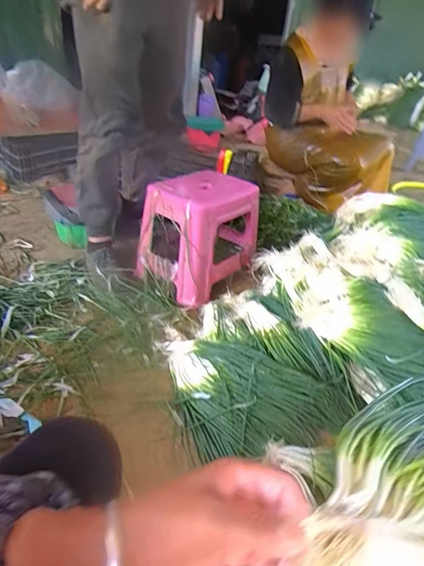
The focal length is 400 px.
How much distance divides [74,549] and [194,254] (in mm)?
878

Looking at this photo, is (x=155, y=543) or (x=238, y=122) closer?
(x=155, y=543)

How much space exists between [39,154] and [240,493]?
1.877m

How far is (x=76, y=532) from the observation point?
25.7 centimetres

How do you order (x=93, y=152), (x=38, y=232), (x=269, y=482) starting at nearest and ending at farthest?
(x=269, y=482), (x=93, y=152), (x=38, y=232)

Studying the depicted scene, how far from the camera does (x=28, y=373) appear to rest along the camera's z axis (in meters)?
0.918

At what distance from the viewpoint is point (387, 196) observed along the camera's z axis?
4.058 feet

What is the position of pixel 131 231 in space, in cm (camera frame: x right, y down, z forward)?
(-30.6, -19.7, 151.6)

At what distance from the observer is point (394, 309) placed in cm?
94.5

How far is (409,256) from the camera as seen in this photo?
1.044m

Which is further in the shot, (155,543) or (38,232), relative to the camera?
(38,232)

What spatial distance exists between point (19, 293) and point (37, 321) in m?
0.128

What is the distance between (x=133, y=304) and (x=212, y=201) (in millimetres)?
376

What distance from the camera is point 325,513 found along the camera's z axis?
9.30 inches

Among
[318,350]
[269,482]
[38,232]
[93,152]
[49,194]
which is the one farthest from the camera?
[38,232]

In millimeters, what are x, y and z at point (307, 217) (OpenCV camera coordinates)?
(378, -260, 1574)

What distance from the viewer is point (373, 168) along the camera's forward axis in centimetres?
168.9

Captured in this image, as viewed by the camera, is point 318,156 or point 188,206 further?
point 318,156

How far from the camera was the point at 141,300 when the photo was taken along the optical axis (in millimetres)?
1188

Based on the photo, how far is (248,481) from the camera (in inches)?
10.34

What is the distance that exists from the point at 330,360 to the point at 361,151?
1.073 meters

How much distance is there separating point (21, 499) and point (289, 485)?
0.181 metres

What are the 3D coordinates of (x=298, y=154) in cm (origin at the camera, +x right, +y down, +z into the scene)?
(40.8, -60.5, 187.6)
